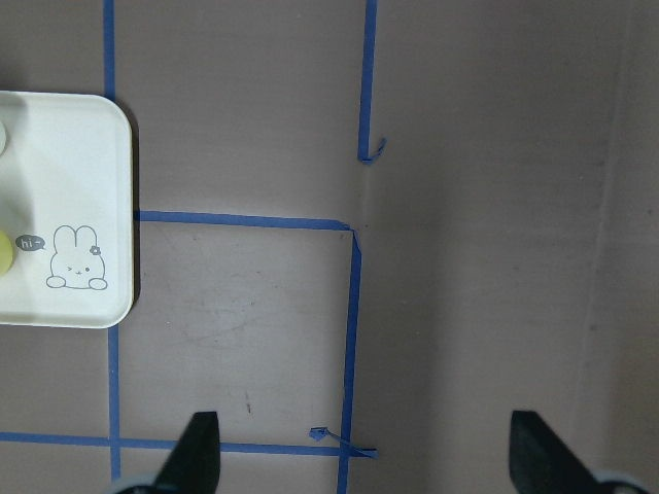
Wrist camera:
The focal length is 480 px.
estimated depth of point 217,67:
444 millimetres
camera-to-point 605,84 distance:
452 millimetres
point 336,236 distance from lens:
470 millimetres
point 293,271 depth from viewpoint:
475 millimetres
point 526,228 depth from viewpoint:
472 millimetres
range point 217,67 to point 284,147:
95 millimetres
